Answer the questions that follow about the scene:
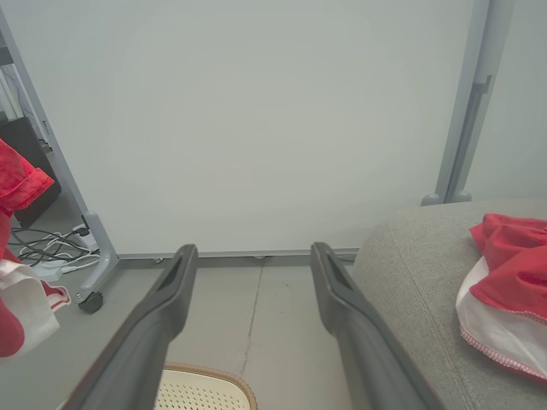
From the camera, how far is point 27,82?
59.7 centimetres

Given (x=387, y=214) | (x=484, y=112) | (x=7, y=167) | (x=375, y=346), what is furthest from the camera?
(x=387, y=214)

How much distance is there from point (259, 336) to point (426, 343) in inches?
17.69

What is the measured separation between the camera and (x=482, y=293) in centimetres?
22.5

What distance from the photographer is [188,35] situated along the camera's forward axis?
0.56 meters

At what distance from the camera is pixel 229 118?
2.121 feet

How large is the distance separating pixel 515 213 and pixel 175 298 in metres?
0.48

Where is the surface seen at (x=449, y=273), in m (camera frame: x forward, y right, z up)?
(0.323, 0.193, -0.075)

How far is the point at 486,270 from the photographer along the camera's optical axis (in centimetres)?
28.6

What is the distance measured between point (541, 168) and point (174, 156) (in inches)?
34.89

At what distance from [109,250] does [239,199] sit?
0.46 m

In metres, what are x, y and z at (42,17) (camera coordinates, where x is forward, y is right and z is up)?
(0.536, -0.486, 0.397)

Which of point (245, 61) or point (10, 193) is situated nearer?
point (10, 193)

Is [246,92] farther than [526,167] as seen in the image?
No

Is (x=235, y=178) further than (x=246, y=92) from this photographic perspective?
Yes

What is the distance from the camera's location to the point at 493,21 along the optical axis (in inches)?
21.81

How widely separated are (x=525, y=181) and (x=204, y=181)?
0.79 meters

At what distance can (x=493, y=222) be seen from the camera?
0.967 ft

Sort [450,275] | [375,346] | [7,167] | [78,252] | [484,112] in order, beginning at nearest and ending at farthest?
[375,346] → [7,167] → [450,275] → [484,112] → [78,252]

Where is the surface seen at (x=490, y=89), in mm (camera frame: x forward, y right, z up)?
(614, 453, 243)

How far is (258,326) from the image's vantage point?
2.220 ft

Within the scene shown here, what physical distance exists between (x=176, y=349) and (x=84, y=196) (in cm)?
49.5

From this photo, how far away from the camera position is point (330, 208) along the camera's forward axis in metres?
0.76
